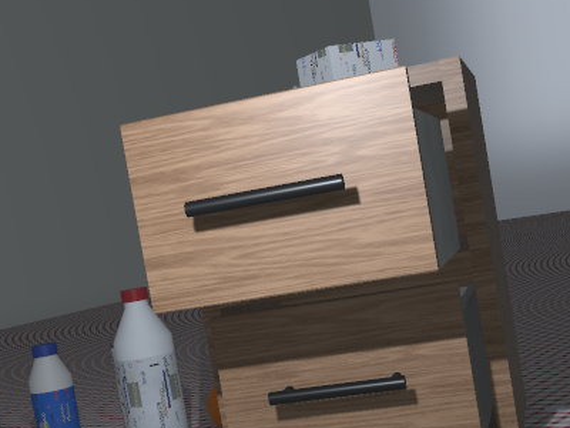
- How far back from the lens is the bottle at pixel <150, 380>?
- Maybe 115.5 cm.
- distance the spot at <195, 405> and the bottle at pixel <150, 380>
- Estimated: 31.4 cm.
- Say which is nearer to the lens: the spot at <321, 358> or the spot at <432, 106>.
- The spot at <321, 358>, I think.
